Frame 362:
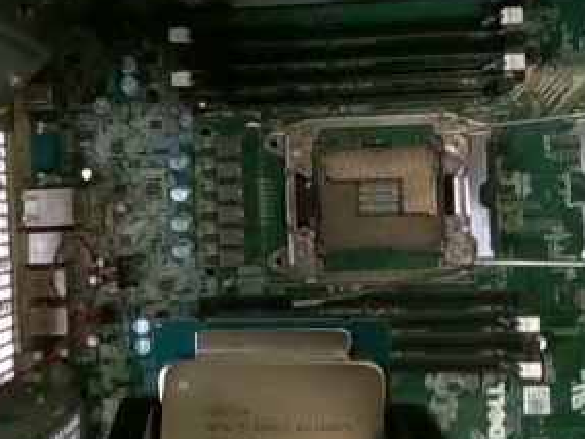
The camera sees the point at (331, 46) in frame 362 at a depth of 37.9 cm.
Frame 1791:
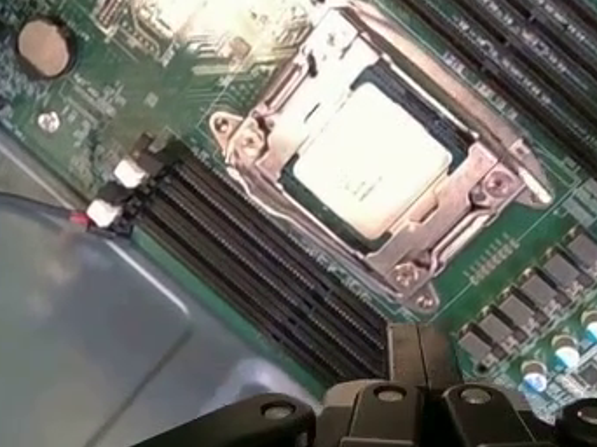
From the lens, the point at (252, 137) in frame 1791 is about 23.2 cm away.
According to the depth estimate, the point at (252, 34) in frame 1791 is 22.5 cm from the camera.
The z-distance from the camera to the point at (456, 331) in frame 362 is 37.8 cm.
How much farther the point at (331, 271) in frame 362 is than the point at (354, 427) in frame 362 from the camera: 24.3 cm.
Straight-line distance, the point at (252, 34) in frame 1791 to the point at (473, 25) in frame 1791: 7.3 cm.
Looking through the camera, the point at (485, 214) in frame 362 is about 36.8 cm away.
